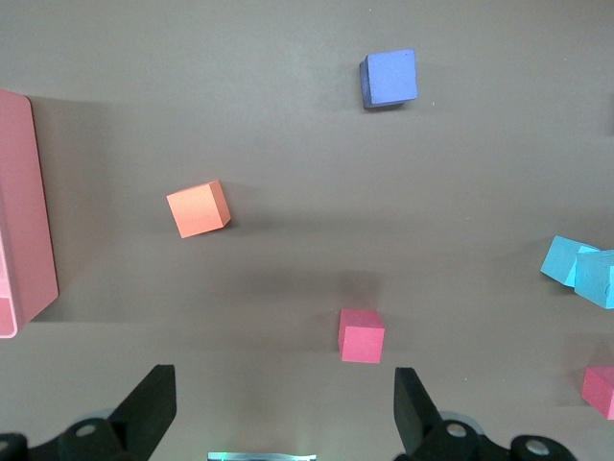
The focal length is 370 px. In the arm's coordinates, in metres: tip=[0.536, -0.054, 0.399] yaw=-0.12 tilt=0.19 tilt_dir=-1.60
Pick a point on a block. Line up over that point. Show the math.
Block: pixel (199, 206)
Going straight down, the gripper lands at: (297, 202)
Gap right in the picture ≈ -0.129 m
Gap up in the picture ≈ 0.010 m
Picture right, in the arm's axes = (cos(yaw), sin(yaw)) = (cos(-0.12), sin(-0.12)) = (0.993, -0.120)
Picture up, in the arm's axes = (-sin(yaw), cos(yaw)) = (0.120, 0.993)
Move = gap right × picture right + gap up × picture up = -0.129 × (0.993, -0.120) + 0.010 × (0.120, 0.993) = (-0.127, 0.025) m
New position = tip + move = (0.536, -0.054) + (-0.127, 0.025) = (0.409, -0.029) m
Distance to move = √((-0.127)² + 0.025²) = 0.129 m
Already lined up (within 0.02 m)? 0.129 ≥ 0.02, so no
